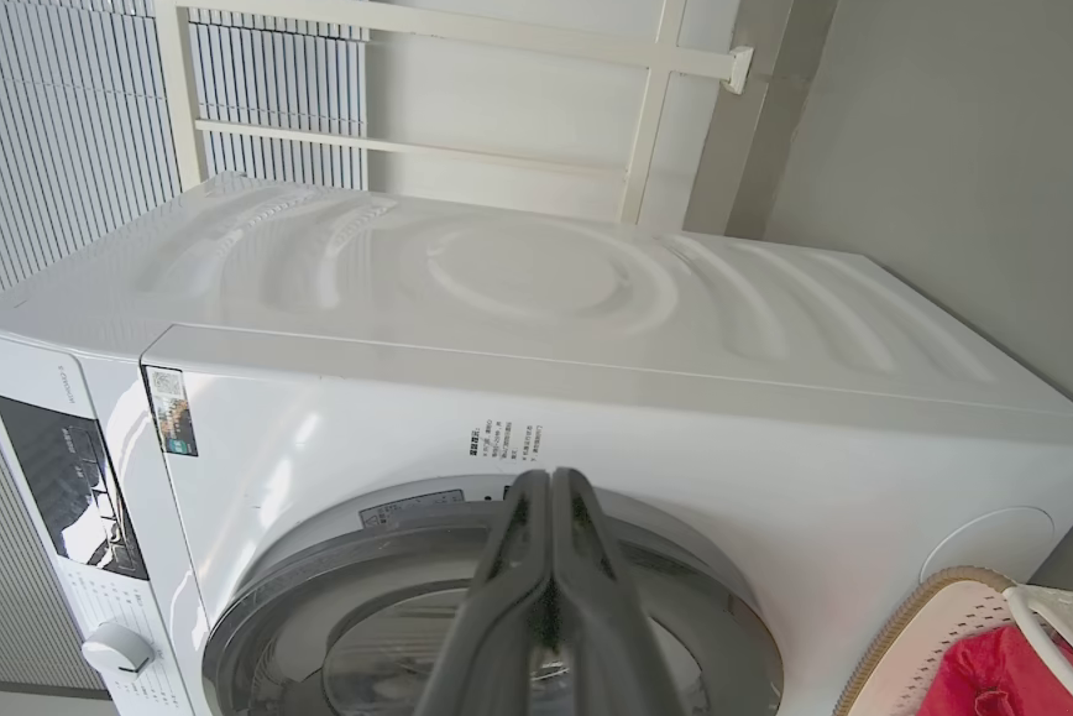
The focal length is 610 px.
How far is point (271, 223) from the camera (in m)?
0.677
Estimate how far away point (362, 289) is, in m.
0.525
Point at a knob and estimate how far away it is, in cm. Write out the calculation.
Location: (118, 651)
Edges: (92, 632), (141, 669)
Apparent span = √((141 - 92)² + (669 - 632)²) = 61 px
True span ≈ 5.3 cm
Depth = focal length × true span / apparent span = 610 × 5.3 / 61 = 53.0 cm
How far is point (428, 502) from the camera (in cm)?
42.3
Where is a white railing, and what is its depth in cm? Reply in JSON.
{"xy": [475, 26], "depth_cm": 106.6}
